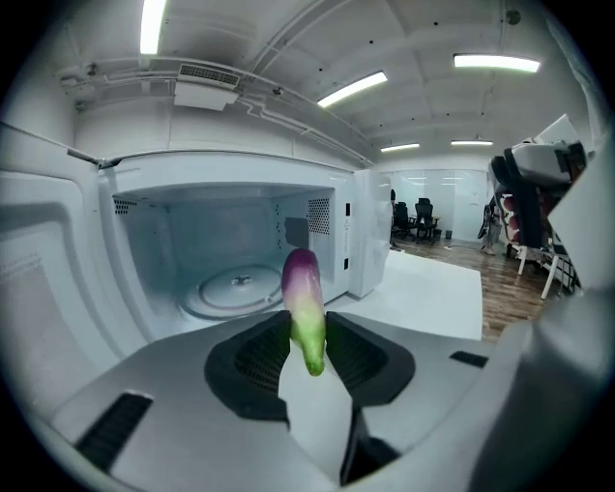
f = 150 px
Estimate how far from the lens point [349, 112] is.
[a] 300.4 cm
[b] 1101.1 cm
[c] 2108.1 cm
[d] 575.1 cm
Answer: [a] 300.4 cm
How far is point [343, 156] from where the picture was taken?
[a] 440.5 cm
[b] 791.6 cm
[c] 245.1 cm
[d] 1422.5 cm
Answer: [a] 440.5 cm
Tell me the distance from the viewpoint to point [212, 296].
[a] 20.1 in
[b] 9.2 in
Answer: [b] 9.2 in
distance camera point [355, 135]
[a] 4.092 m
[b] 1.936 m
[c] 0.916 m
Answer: [a] 4.092 m
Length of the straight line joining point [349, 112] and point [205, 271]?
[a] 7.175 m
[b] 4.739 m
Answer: [b] 4.739 m
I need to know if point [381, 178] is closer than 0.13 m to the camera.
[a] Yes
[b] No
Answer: [b] No
